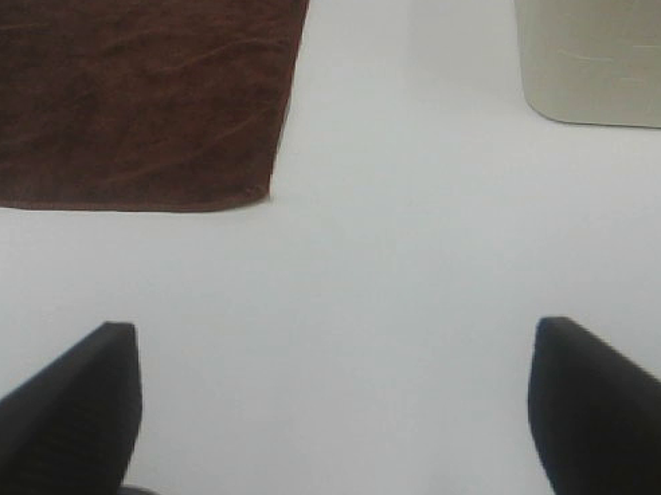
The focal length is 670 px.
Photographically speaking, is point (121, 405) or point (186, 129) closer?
point (121, 405)

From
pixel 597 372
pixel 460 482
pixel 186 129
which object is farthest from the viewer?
pixel 186 129

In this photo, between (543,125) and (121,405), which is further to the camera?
(543,125)

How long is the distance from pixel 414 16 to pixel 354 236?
224 millimetres

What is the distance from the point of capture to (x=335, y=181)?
42.6 cm

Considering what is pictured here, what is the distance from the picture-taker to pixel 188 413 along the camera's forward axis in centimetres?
33.9

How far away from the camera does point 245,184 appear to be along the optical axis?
42.3 cm

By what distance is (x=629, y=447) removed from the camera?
89 mm

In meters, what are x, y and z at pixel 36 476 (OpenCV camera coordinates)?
(-0.035, 0.027, 0.083)

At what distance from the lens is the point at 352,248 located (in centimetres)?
39.5

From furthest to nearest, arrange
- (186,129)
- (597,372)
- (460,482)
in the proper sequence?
(186,129)
(460,482)
(597,372)

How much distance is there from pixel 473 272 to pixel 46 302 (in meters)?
0.24

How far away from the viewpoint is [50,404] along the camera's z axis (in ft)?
0.29

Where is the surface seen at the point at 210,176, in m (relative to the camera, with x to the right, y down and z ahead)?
(-0.077, -0.045, 0.427)

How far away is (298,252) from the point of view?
1.294 ft

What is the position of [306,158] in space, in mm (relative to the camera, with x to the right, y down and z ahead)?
(-15, -58, 437)

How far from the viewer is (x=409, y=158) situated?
0.44 metres

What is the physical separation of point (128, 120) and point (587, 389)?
1.349 ft

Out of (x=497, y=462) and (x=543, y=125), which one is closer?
(x=497, y=462)

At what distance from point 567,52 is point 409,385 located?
229 mm

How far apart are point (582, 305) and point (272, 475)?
188 millimetres

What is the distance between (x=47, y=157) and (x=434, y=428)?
294 millimetres

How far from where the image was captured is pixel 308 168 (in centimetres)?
43.3
